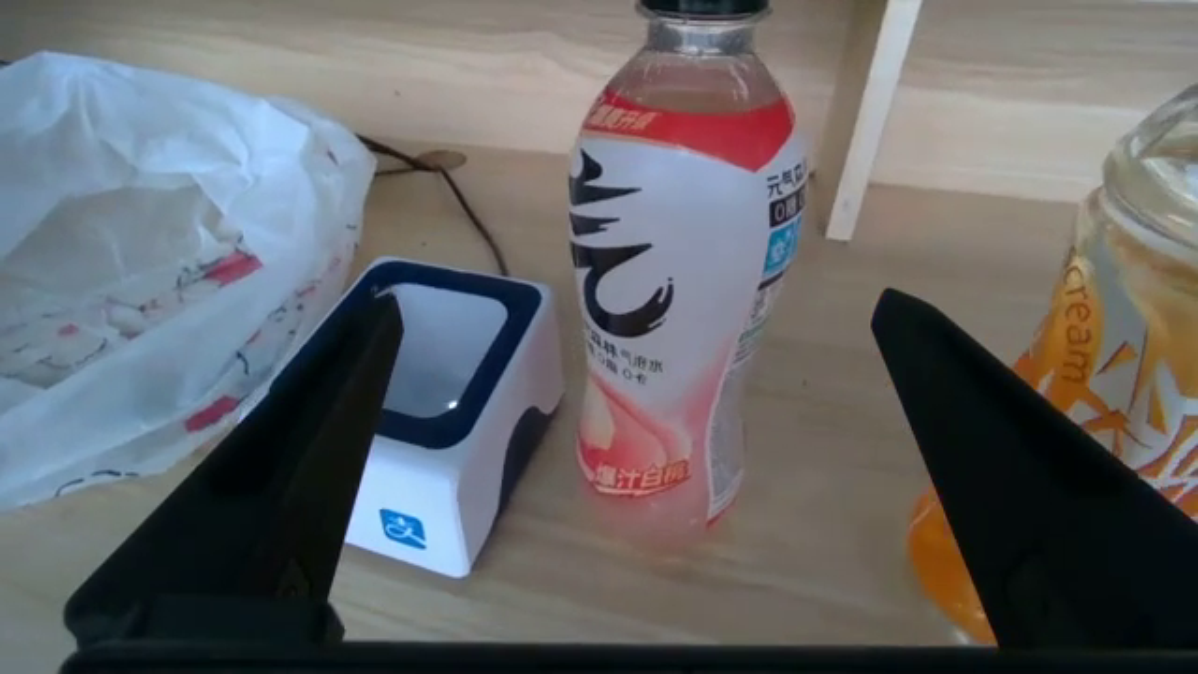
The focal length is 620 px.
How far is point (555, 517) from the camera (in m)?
0.26
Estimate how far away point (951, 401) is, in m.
0.10
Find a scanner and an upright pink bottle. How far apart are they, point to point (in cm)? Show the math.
Scanner: pixel (440, 405), depth: about 23.4 cm
Upright pink bottle: pixel (676, 392), depth: about 18.7 cm
Difference in the image plane: about 8.4 cm
Depth difference = 23.4 - 18.7 = 4.7 cm
Distance = sqrt(difference in the image plane^2 + depth difference^2) = sqrt(8.4^2 + 4.7^2) = 9.6 cm
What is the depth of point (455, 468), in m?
0.21
